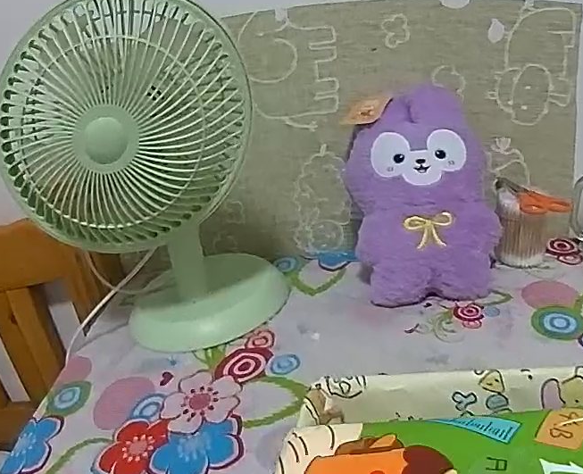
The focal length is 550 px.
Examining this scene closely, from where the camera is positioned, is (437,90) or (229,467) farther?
(437,90)

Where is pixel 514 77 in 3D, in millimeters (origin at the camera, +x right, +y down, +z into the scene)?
(227, -181, 543)

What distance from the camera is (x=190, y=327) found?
0.501 m

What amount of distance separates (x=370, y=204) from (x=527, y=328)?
0.609ft

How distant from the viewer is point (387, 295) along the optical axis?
49.7 centimetres

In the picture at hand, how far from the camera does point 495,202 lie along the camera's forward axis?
1.821 feet

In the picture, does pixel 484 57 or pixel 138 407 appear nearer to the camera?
pixel 138 407

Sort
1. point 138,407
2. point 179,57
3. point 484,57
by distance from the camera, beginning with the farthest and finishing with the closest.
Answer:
point 484,57 > point 138,407 > point 179,57

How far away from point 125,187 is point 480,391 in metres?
0.294

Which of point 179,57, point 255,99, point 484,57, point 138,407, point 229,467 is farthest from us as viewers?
point 255,99

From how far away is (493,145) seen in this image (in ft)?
1.886

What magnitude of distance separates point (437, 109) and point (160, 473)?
1.368ft

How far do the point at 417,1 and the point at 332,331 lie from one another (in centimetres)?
34.7

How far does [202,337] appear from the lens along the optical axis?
49.6 cm

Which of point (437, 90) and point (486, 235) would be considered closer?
point (486, 235)

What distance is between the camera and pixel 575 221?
51.5 cm

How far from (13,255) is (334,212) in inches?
16.62

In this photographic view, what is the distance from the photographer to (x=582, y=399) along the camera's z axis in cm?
22.6

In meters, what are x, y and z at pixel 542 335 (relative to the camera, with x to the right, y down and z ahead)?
(0.207, 0.080, 0.417)

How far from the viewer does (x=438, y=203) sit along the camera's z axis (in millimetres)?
483

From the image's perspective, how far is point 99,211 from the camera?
41.2cm

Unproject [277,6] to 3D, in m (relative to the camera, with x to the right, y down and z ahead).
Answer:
(-0.029, -0.245, 0.554)

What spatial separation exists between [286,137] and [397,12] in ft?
0.589
